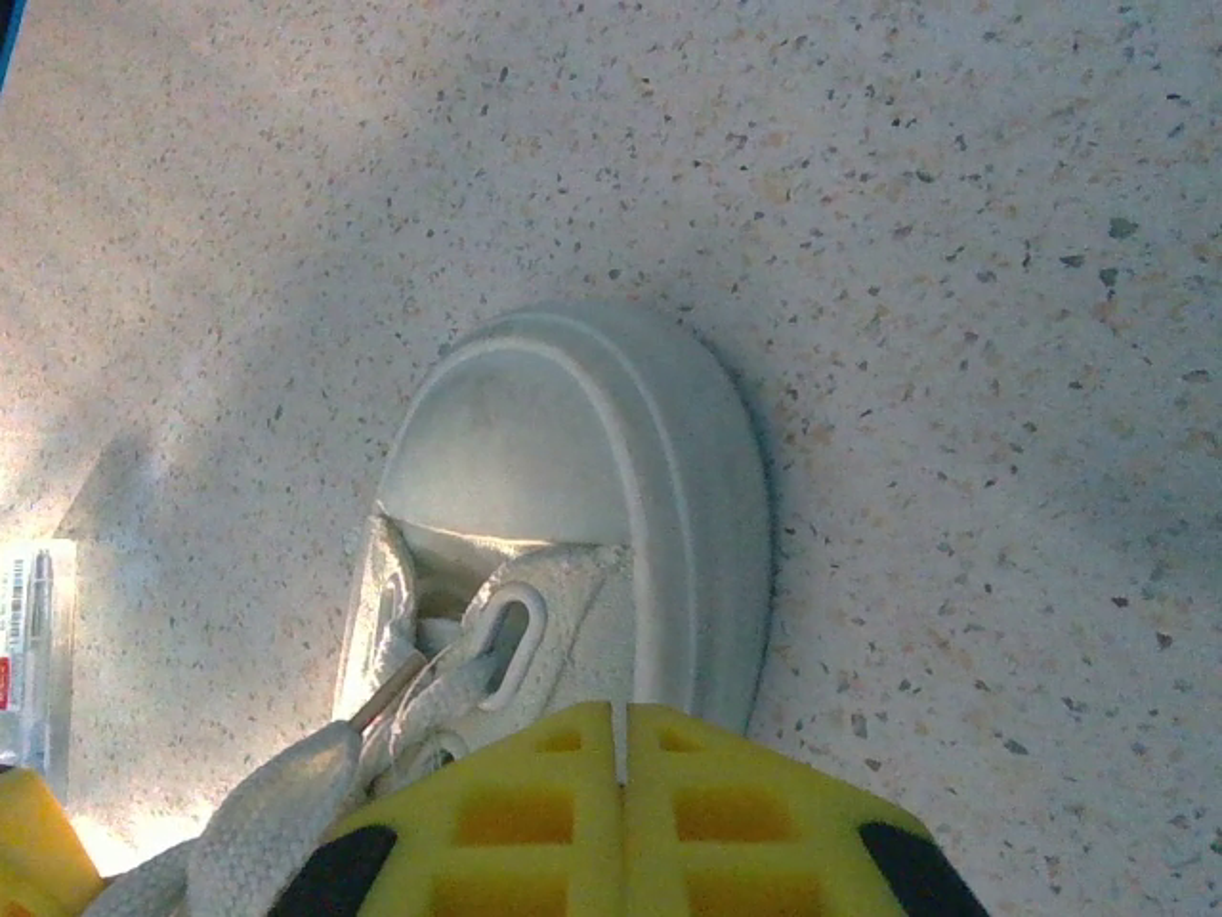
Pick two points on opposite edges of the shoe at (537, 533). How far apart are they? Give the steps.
Actual size ~ 9.3 cm
Edge pixels: (359, 561), (763, 499)
Size in pixels = sqrt((763 - 359)**2 + (561 - 499)**2) = 409 px
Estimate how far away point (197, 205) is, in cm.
31.9
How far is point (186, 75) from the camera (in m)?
0.336
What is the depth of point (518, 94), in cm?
21.9
